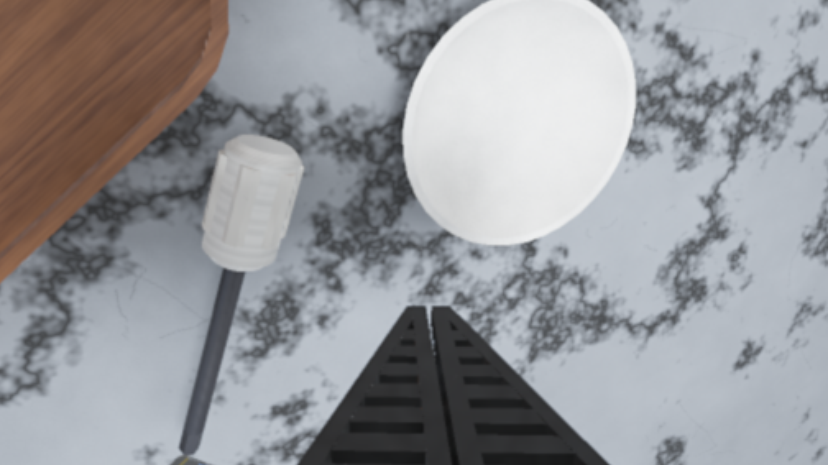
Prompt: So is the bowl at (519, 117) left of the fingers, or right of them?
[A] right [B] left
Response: A

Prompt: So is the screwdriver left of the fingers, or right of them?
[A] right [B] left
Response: B

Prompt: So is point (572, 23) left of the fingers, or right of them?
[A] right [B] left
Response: A

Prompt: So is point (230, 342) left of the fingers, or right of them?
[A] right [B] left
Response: B

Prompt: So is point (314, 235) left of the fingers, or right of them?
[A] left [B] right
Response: A

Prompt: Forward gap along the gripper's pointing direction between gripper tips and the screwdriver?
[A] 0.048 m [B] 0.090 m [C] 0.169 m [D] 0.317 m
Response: A

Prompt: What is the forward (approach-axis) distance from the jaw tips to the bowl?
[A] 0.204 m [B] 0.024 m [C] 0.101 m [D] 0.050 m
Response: C

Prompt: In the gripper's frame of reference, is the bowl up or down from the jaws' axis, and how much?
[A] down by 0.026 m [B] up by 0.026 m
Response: B

